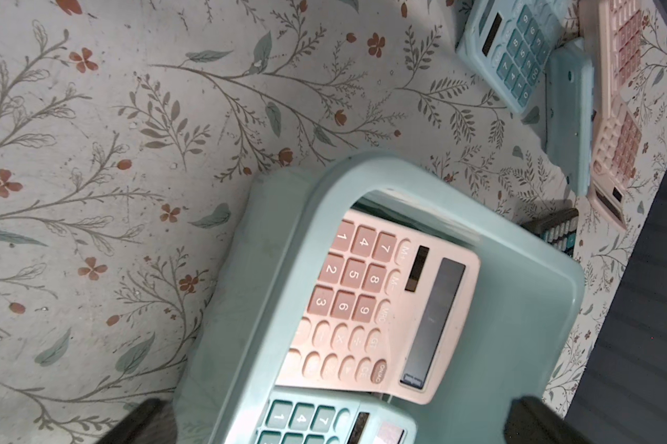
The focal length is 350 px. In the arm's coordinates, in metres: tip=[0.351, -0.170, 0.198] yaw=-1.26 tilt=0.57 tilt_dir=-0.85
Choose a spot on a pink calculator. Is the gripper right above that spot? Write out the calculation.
Pink calculator: at (380, 328)
Where the gripper would land: (282, 341)
Error right in the image: about 0.102 m
Error up in the image: about -0.064 m (measured in the arm's xy plane; from this camera angle, the point appears above the landing spot)
Image right, in the arm's axes = (cos(yaw), sin(yaw)) = (cos(-1.26), sin(-1.26)) = (0.306, -0.952)
Image up, in the arm's axes = (-sin(yaw), cos(yaw)) = (0.952, 0.306)
Move = error right * image right + error up * image up = 0.102 * (0.306, -0.952) + (-0.064) * (0.952, 0.306) = (-0.030, -0.117) m
New position = tip + move = (0.351, -0.170) + (-0.030, -0.117) = (0.321, -0.287) m
Length of the move = sqrt((-0.030)^2 + (-0.117)^2) = 0.121 m
Lined up (within 0.02 m)? 0.121 >= 0.02, so no
